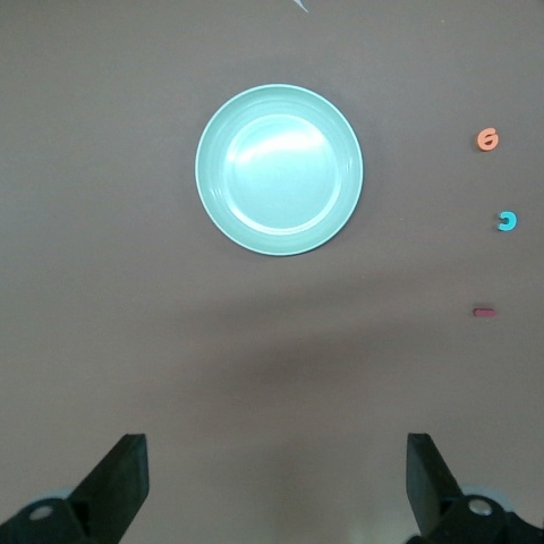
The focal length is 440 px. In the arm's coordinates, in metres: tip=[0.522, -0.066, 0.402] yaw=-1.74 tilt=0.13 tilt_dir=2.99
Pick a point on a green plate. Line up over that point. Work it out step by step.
Green plate: at (278, 170)
Going straight down, the gripper lands at: (297, 256)
Error right in the picture ~ -0.021 m
Error up in the picture ~ 0.107 m
Picture right, in the arm's axes = (cos(yaw), sin(yaw)) = (cos(-1.74), sin(-1.74)) = (-0.168, -0.986)
Picture up, in the arm's axes = (-sin(yaw), cos(yaw)) = (0.986, -0.168)
Move = error right * picture right + error up * picture up = -0.021 * (-0.168, -0.986) + 0.107 * (0.986, -0.168) = (0.109, 0.003) m
New position = tip + move = (0.522, -0.066) + (0.109, 0.003) = (0.631, -0.063) m
Distance to move = sqrt(0.109**2 + 0.003**2) = 0.109 m
Lined up already (within 0.02 m)? 0.109 >= 0.02, so no
